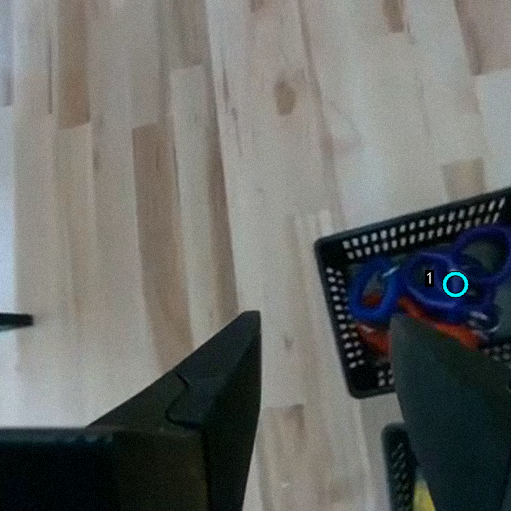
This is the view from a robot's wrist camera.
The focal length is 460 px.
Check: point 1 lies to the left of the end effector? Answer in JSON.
{"result": false}

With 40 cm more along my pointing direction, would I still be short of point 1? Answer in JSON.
{"result": false}

